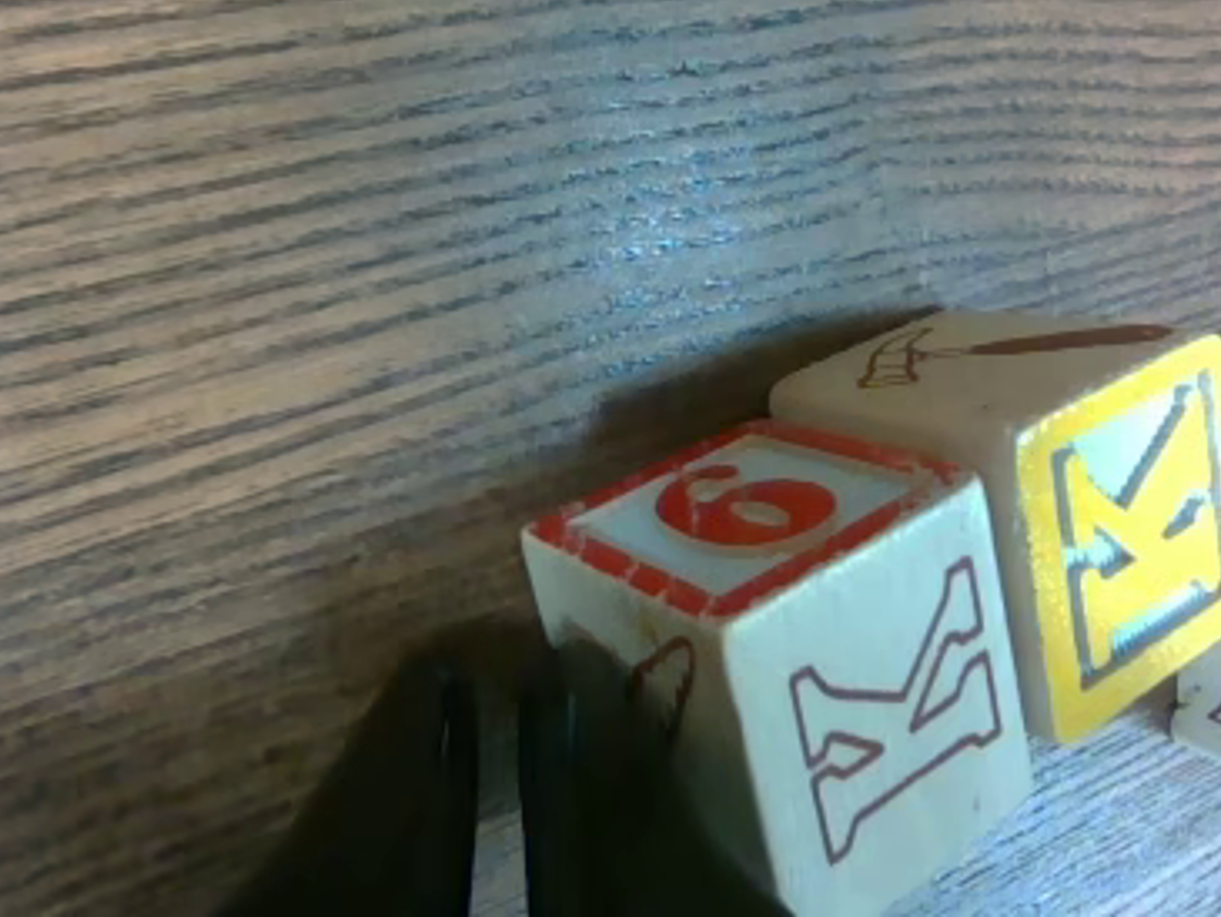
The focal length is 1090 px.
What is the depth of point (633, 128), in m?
0.105
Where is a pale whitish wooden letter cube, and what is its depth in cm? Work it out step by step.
Pixel: (777, 570)
Opposite edges: (670, 733), (994, 580)
Size in pixels = √((994 - 670)² + (733 - 580)²) = 358 px
Real size ≈ 2.9 cm
Distance from the camera = focal length × real size / size in pixels = 1090 × 2.9 / 358 = 8.8 cm
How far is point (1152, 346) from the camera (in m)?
0.099
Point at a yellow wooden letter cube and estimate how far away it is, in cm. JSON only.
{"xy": [1075, 409], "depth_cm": 9.1}
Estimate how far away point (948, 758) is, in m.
0.086
